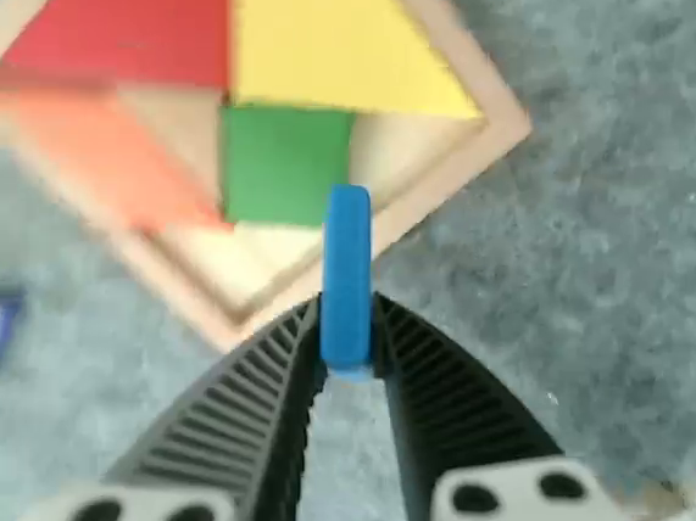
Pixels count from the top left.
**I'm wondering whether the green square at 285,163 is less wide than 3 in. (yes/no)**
yes

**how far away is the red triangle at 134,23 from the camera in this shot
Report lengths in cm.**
around 15.3 cm

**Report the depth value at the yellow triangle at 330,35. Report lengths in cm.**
around 15.1 cm

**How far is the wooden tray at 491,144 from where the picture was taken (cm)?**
around 15.9 cm

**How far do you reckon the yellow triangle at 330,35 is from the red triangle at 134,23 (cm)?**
around 5.4 cm

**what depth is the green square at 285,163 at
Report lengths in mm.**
around 164 mm

